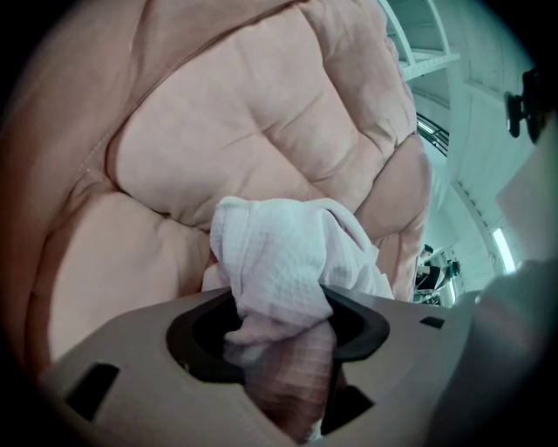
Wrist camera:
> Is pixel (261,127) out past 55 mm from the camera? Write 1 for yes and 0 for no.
1
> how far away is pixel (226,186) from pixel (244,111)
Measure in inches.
3.1 in
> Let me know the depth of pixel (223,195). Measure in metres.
0.128 m
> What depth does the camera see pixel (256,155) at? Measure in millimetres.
139 mm
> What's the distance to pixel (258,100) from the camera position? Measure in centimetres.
10.5 cm
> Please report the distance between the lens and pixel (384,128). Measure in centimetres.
17.5 cm
